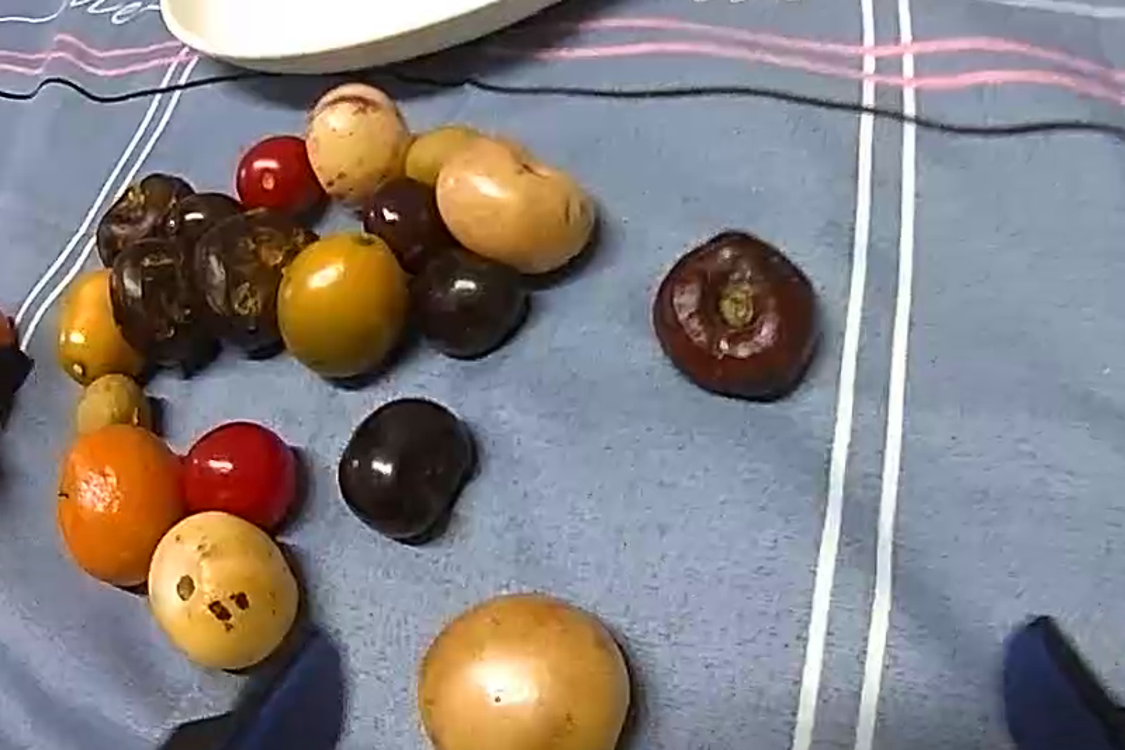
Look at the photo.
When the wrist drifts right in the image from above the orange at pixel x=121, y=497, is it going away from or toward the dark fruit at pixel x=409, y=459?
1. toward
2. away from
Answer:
1
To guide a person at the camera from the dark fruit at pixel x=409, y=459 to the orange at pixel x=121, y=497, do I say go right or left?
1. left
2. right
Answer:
1
